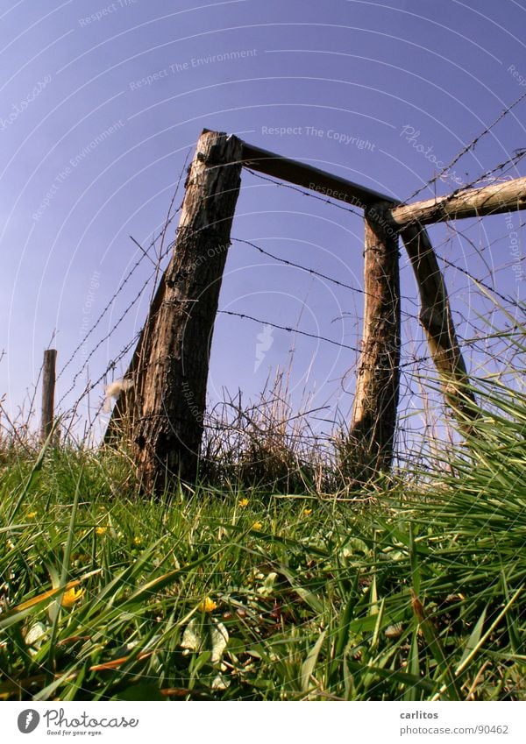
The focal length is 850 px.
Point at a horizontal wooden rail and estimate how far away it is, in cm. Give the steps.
Location: (310, 177)
Edge pixels: (242, 154), (396, 203)
Size in pixels = √((396 - 242)² + (203 - 154)²) = 162 px
Actual size ≈ 63.9 cm
Depth = focal length × actual size / size in pixels = 850 × 63.9 / 162 = 335.3 cm
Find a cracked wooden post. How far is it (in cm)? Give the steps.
Location: (182, 324)
Edge pixels: (145, 487), (222, 132)
Size in pixels = √((222 - 145)² + (487 - 132)²) = 363 px
Actual size ≈ 125.8 cm
Depth = focal length × actual size / size in pixels = 850 × 125.8 / 363 = 294.6 cm
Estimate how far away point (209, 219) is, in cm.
299.6
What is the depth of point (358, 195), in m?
3.483
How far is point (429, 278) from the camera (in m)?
3.429
